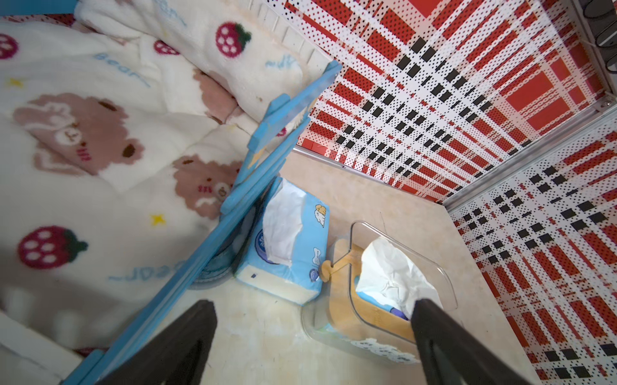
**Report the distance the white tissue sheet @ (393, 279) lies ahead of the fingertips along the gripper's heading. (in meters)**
0.140m.

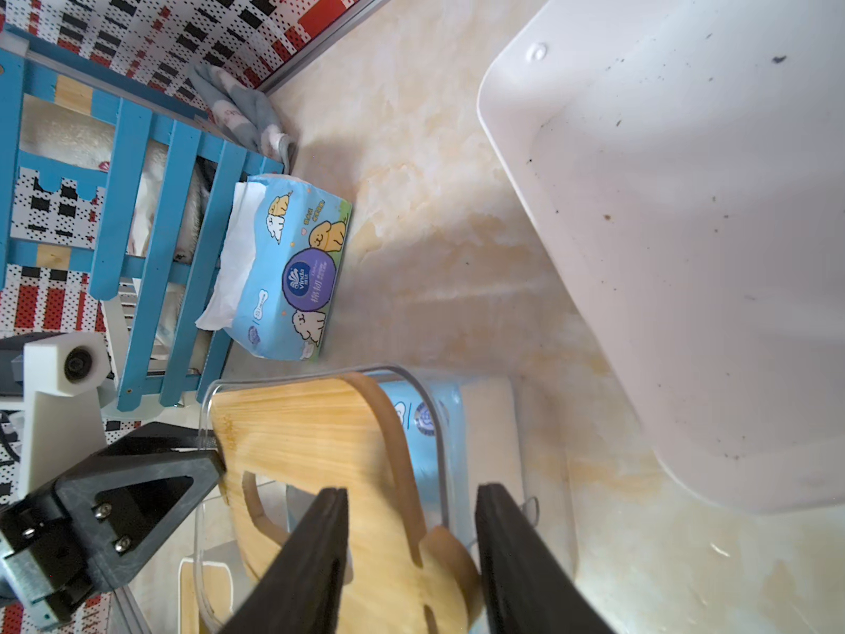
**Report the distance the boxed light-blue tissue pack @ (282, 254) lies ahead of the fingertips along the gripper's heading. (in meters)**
0.204m.

